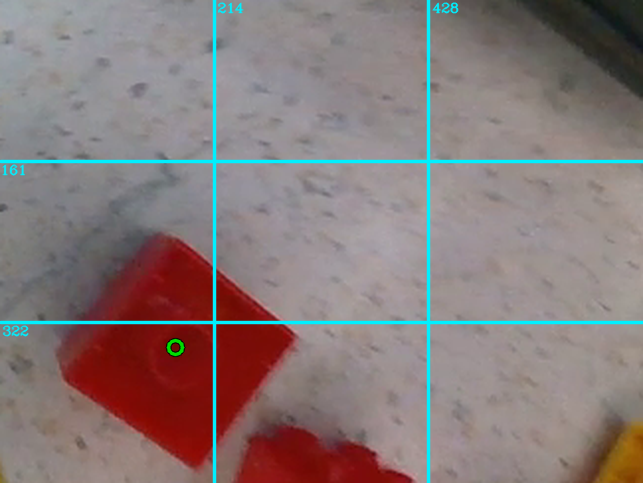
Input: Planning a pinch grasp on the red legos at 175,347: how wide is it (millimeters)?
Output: 34
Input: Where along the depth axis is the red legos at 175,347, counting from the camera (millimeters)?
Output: 142
